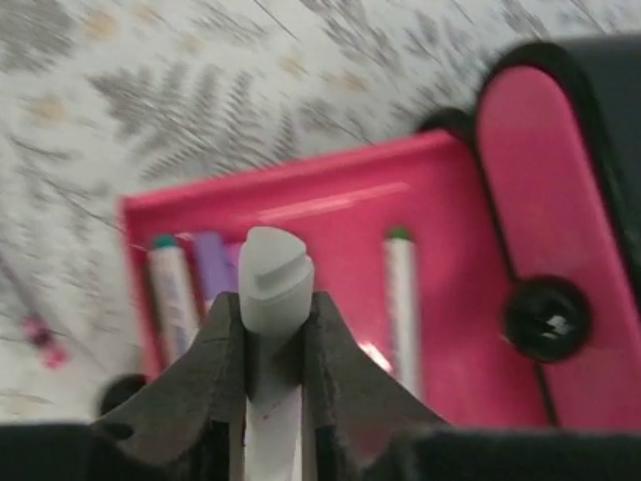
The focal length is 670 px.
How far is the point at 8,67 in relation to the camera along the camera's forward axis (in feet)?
1.10

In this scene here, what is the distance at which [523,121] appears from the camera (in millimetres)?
243

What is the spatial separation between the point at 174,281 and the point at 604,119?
0.17m

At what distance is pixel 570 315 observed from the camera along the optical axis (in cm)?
22.1

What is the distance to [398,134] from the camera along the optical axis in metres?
0.41

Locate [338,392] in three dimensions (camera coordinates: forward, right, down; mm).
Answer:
(88, 2, 20)

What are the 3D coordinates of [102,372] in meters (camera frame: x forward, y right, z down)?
(0.322, -0.107, 0.064)

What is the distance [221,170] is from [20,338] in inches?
5.28

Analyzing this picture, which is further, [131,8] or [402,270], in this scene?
[131,8]

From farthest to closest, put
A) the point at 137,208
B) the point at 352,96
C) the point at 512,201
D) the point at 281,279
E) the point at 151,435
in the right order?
the point at 352,96
the point at 137,208
the point at 512,201
the point at 281,279
the point at 151,435

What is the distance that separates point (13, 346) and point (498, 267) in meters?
0.23

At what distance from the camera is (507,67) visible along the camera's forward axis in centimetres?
24.7

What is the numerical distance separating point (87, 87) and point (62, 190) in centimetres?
5.9

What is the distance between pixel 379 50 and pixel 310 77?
53mm

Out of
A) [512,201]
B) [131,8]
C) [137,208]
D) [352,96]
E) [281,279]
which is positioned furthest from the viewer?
[352,96]

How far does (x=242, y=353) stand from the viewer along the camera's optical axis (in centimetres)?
10.3

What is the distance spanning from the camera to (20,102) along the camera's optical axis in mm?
335

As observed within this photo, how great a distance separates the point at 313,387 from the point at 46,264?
0.27 meters

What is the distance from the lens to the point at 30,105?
336 mm

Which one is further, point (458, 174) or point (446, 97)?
point (446, 97)

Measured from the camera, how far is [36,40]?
344 millimetres

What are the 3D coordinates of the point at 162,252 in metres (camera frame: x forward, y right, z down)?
(0.282, -0.068, 0.005)
